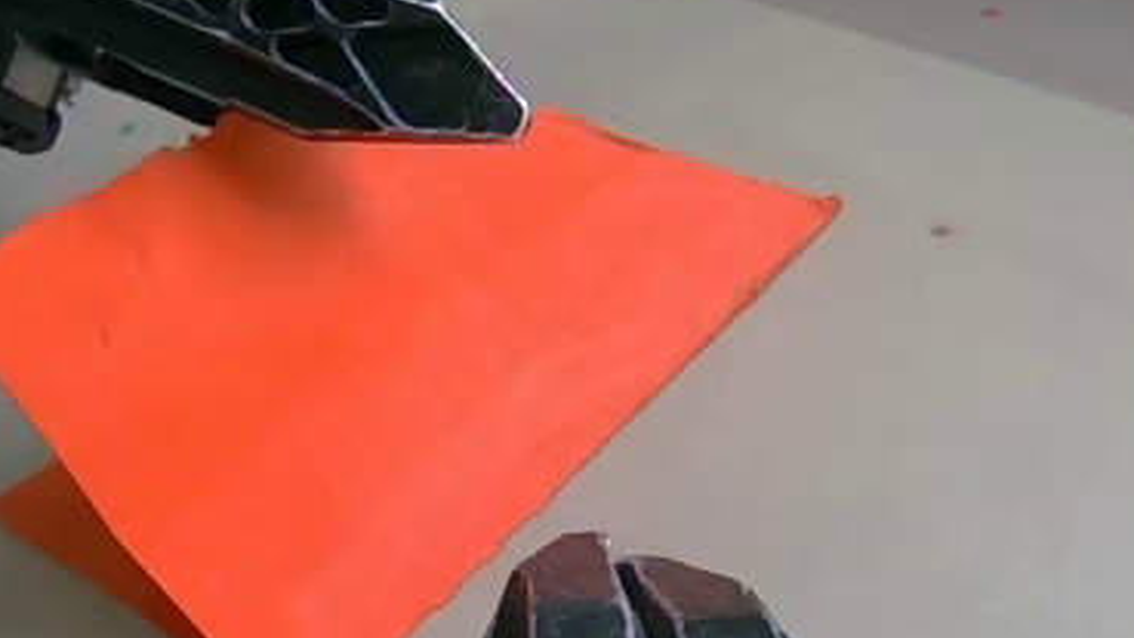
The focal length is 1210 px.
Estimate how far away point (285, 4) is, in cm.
15.9
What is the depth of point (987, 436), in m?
0.181
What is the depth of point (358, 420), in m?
0.178
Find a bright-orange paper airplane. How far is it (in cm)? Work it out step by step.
Position in the image: (312, 368)
Edge pixels: (202, 141), (550, 495)
Size in pixels = sqrt((550 - 202)^2 + (495 - 141)^2) = 496 px
Real size ≈ 7.4 cm
Depth = focal length * real size / size in pixels = 1210 * 7.4 / 496 = 18.1 cm
